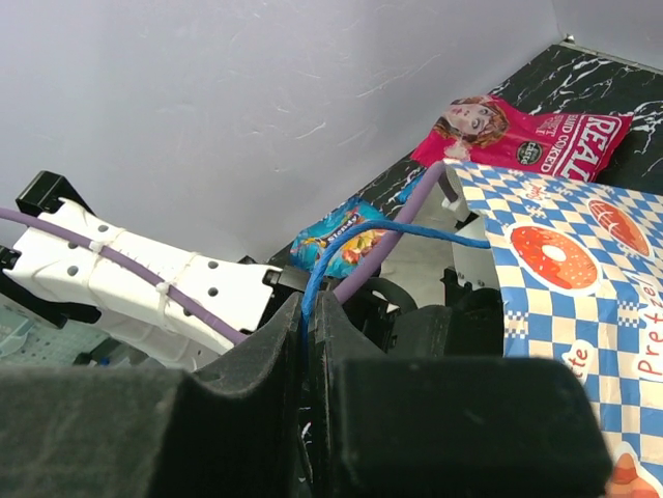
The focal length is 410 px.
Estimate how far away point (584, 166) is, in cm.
49.9
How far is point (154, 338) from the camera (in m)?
0.429
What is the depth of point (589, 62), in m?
0.659
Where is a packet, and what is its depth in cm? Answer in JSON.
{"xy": [309, 244], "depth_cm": 67.6}
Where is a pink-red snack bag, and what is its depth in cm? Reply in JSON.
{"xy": [482, 130], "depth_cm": 55.8}
